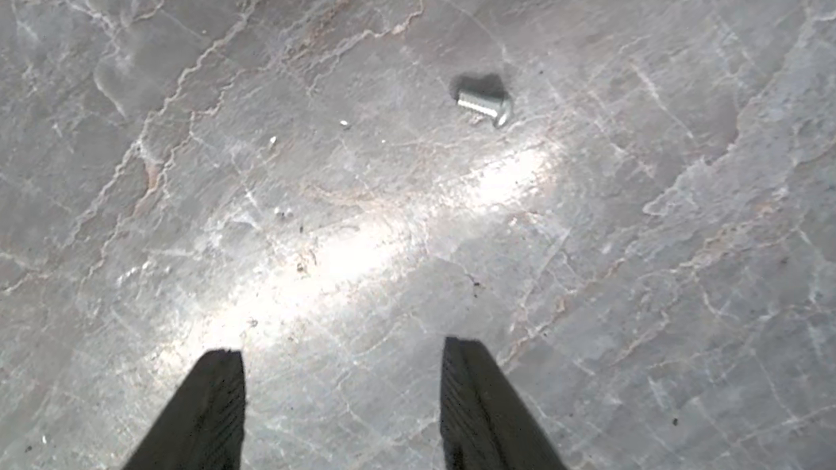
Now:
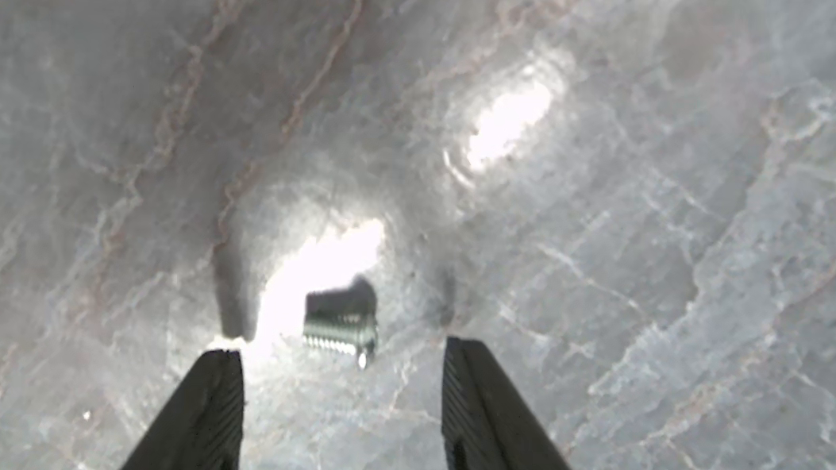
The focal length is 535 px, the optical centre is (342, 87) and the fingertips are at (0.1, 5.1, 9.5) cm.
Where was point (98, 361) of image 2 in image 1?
[297, 98]
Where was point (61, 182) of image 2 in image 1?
out of view
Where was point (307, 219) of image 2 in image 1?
[482, 8]
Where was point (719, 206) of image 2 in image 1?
[763, 64]
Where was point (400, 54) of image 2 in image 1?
out of view
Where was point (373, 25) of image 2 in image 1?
out of view
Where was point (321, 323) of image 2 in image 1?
[471, 94]
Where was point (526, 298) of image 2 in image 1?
[616, 111]
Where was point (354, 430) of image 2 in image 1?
[465, 203]
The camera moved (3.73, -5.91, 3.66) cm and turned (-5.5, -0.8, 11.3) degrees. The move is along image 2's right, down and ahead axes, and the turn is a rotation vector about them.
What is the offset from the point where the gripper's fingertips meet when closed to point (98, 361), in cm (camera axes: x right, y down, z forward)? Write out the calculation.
In image 1: (297, 98)
Lens distortion: small
With the camera's turn undone = (297, 98) rotated by (5.5, 0.8, -11.3) degrees = (302, 55)
Disparity in y = 55 - 361 = -306 px
Pixels from centre = 55 - 87 = -32 px
Depth = (focal length · move down - pixels from centre · move ahead) / disparity = (535 · (-5.91) - (-32) · 3.66) / (-306) = (-3161.85 - (-117.12)) / (-306) = -3044.73 / (-306) = 10.0 cm
Right of the camera ≈ -4.6 cm
Down from the camera ≈ 4.8 cm
Offset = (right, down, depth) - fingertips = (-4.6, 4.8, 10.0) - (0.1, 5.1, 9.5) = (-4.7, -0.3, 0.5) cm
Is that point where the fingertips would close? maybe
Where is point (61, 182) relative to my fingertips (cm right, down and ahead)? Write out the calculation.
In image 1: out of view, so can't triangulate
Depth ≈ 9.0 cm
Right of the camera = (x - centre x) · depth / focal length = (61 - 342) · 9.0 / 535 = -4.7 cm
Down from the camera = (y - centre y) · depth / focal length = (182 - 87) · 9.0 / 535 = 1.6 cm
Offset = (right, down, depth) - fingertips = (-4.7, 1.6, 9.0) - (0.1, 5.1, 9.5) = (-4.8, -3.5, -0.5) cm
Is that point where the fingertips would close? no
